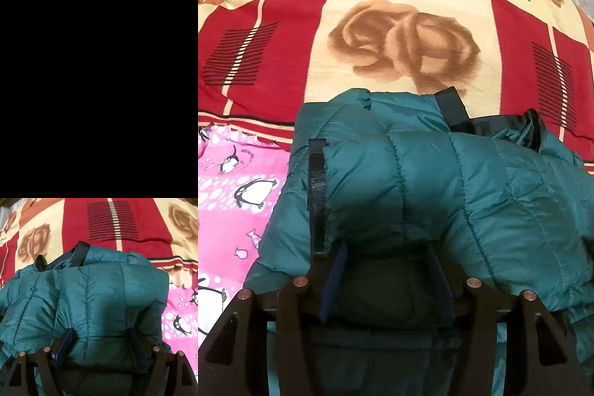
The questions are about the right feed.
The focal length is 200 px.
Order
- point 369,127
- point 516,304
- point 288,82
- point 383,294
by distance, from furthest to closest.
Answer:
point 288,82, point 369,127, point 383,294, point 516,304

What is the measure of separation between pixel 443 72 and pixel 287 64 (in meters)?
0.216

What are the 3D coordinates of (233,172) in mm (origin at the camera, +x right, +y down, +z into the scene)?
(-225, -35, 203)

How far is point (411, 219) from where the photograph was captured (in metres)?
0.120

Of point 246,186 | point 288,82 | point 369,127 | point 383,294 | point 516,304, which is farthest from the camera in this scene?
point 288,82

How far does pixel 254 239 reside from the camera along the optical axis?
0.140 m

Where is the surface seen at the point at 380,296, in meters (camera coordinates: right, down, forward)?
(-0.008, 0.053, 0.097)

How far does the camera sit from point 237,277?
0.362 feet

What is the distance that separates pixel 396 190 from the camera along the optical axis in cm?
11.5

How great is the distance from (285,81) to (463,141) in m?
0.245

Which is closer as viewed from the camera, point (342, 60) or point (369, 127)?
point (369, 127)

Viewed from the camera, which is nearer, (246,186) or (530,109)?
(246,186)

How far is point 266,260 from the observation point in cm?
10.3

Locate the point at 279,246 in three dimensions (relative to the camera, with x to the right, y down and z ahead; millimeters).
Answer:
(-76, 32, 110)

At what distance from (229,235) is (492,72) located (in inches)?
14.39

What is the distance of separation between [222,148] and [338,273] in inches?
12.23

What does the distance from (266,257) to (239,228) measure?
0.073 metres

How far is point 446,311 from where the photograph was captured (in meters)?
0.071

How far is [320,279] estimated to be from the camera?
0.248 feet

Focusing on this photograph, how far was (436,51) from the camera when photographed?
203 mm

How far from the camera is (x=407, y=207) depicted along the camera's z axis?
0.390 ft

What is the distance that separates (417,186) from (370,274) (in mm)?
59
